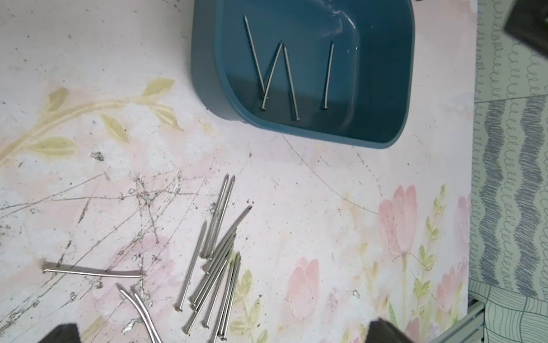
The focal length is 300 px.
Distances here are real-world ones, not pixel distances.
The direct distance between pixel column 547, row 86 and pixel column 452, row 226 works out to 11.5 in.
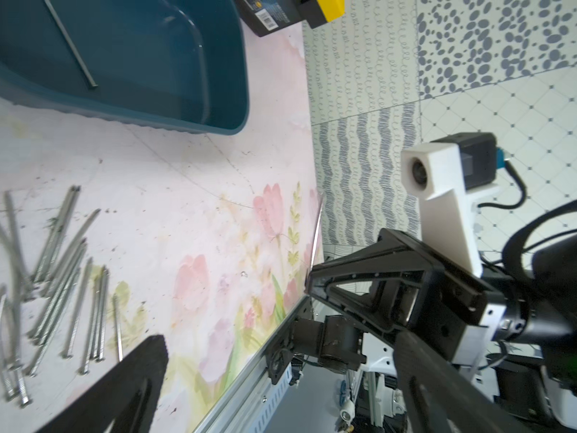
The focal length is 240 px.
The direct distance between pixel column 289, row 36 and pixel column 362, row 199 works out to 17.2 in.
